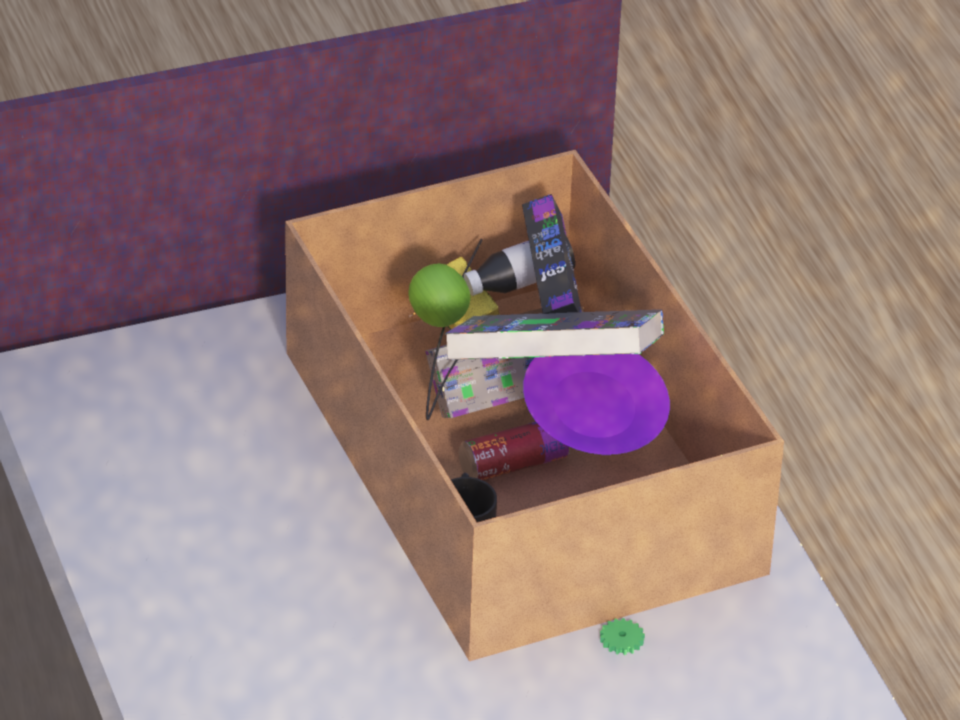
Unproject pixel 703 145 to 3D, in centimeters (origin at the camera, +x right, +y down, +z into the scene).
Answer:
(36.6, -35.1, 646.5)

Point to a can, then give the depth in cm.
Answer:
(509, 451), 490.8 cm

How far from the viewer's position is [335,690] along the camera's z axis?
183.34 inches

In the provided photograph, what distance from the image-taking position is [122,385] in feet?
16.579

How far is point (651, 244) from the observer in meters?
6.269

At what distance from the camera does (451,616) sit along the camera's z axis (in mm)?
4720

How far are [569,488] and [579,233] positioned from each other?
385 mm

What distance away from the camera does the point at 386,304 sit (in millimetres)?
5118

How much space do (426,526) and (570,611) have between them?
7.86 inches

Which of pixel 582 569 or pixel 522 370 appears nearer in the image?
pixel 582 569

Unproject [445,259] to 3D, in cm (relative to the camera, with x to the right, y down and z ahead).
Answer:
(-4.5, -13.0, 511.1)

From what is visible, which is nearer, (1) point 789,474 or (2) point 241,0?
(1) point 789,474

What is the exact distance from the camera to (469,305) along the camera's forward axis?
5026 millimetres

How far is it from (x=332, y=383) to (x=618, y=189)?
4.965 ft

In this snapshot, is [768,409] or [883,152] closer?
[768,409]

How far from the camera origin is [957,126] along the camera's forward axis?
6.522 m

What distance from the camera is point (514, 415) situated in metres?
5.026

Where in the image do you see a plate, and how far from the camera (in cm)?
(597,401), 484.8 cm

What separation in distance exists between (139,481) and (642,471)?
2.063 ft
